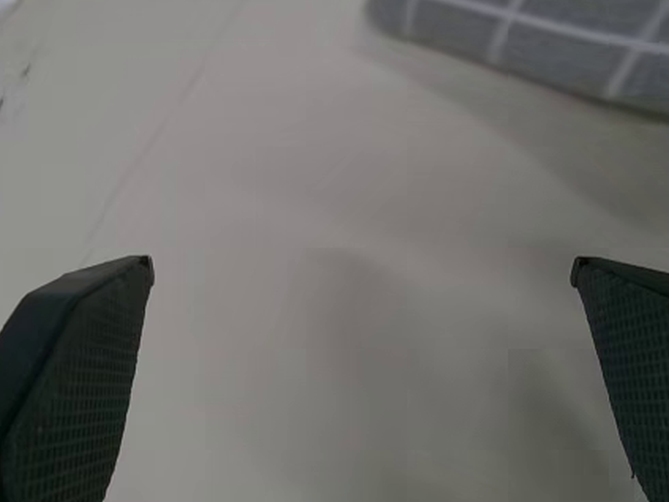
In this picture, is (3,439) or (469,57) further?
(469,57)

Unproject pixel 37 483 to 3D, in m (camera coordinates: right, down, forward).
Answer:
(-0.029, 0.023, 0.061)

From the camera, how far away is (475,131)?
0.502 feet

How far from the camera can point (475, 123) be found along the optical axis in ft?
0.505

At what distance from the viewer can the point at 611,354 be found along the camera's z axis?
0.305ft

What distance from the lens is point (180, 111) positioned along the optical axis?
0.258 meters

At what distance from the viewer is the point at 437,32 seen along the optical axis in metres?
0.170

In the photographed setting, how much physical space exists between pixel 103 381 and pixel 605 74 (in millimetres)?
114

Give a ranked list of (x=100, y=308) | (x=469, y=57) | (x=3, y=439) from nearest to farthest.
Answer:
(x=3, y=439)
(x=100, y=308)
(x=469, y=57)

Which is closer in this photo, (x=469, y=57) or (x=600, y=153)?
(x=600, y=153)

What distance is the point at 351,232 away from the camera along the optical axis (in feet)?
0.548

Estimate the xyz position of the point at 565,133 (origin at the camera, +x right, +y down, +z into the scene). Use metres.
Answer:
(0.050, -0.026, 0.136)

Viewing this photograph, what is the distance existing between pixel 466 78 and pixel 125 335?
0.112 meters

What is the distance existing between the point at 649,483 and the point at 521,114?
88mm

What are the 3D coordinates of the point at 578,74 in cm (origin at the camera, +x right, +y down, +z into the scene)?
(5.3, -3.8, 13.6)

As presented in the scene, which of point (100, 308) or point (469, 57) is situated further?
point (469, 57)

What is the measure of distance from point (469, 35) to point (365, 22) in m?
0.045

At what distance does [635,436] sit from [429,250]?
0.227 feet

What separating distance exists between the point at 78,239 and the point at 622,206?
0.229 meters

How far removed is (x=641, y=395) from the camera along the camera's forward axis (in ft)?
0.278

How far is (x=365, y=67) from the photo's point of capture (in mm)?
189

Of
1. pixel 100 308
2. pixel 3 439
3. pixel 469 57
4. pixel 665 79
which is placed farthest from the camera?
pixel 469 57

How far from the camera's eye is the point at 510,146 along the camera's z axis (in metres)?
0.145
